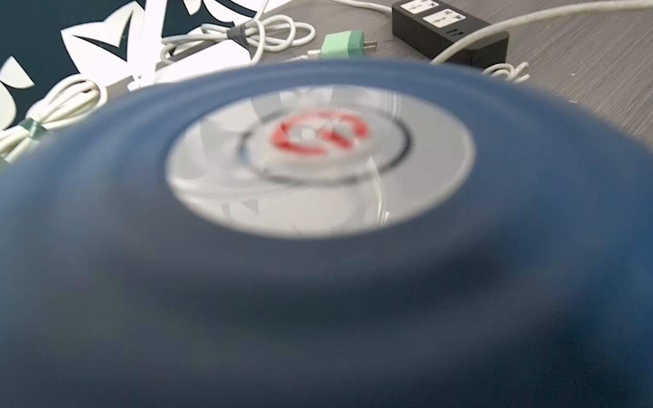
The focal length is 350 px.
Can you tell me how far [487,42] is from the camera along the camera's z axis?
1.061ft

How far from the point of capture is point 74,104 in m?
0.414

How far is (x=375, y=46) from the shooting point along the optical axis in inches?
16.64

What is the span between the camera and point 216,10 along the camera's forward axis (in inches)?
22.89

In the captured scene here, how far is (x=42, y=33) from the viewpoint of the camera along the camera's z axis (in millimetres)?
464

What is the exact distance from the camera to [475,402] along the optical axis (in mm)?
89

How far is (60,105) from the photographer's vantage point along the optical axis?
406 mm

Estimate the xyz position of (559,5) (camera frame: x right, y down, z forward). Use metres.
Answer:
(0.283, -0.226, 0.420)

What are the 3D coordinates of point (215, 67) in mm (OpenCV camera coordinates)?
(-133, -154, 421)

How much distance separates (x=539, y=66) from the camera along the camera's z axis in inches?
13.32

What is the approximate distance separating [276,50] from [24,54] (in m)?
0.330

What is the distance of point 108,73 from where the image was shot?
0.522 m

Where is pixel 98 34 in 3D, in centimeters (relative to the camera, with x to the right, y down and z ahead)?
(-32.5, -22.6, 49.9)

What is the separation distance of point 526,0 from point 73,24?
23.74 inches

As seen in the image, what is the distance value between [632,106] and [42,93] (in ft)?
2.215
